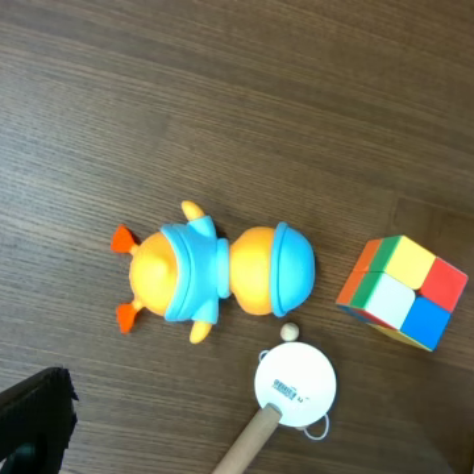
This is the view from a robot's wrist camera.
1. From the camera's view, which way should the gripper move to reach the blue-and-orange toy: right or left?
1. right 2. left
2
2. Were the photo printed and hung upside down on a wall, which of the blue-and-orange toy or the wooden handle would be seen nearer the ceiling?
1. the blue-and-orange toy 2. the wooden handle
2
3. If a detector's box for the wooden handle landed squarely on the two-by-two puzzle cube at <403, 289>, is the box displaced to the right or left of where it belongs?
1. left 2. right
2
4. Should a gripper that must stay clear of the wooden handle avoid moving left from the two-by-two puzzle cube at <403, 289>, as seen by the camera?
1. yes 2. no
1
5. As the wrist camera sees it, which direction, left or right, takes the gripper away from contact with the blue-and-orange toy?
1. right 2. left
1
